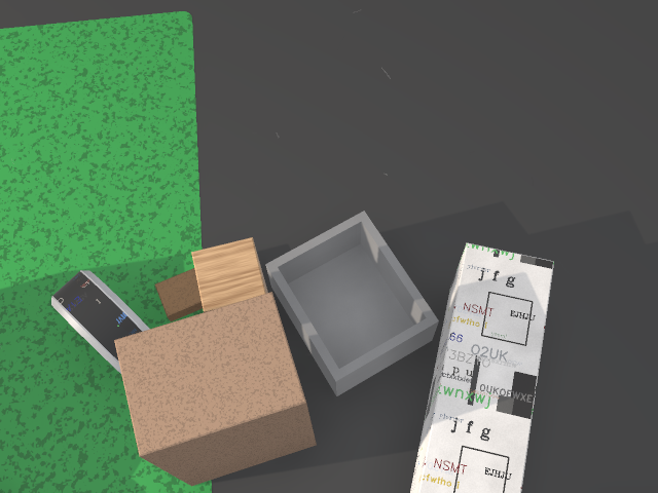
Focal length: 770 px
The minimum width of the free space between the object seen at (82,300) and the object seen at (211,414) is 1.5 cm.
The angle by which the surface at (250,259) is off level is 1 degree.
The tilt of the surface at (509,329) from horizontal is 0 degrees.
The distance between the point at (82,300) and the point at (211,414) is 15.4 cm.
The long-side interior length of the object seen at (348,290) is 8.9 cm.
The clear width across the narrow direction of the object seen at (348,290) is 7.2 cm.
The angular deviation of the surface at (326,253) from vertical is 0 degrees.
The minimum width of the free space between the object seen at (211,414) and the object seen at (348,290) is 1.6 cm.
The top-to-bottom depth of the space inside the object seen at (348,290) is 4.3 cm.
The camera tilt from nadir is 23 degrees.
